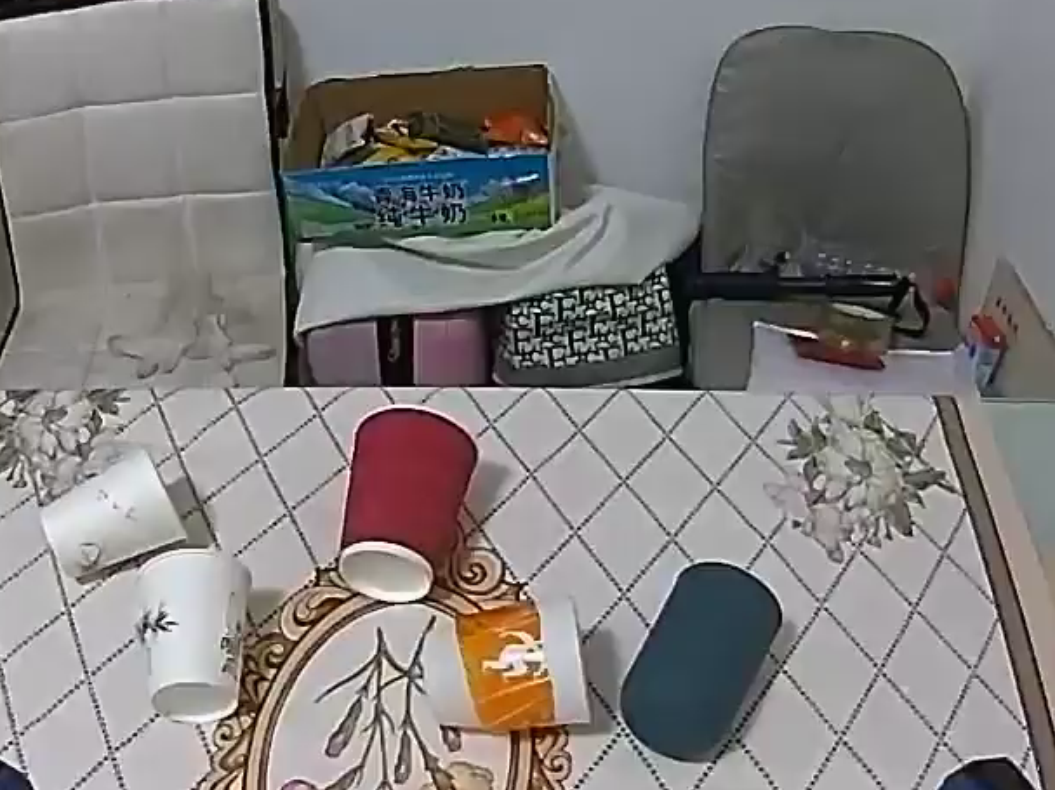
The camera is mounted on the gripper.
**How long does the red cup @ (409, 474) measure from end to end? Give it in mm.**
140 millimetres end to end.

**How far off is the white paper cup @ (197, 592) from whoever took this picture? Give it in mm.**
The white paper cup @ (197, 592) sits about 675 millimetres away.

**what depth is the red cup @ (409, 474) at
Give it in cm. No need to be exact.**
The red cup @ (409, 474) sits about 75 centimetres away.

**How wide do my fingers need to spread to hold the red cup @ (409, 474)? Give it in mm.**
Close to 80 millimetres.

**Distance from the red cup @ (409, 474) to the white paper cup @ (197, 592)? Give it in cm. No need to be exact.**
It comes to 17 centimetres.

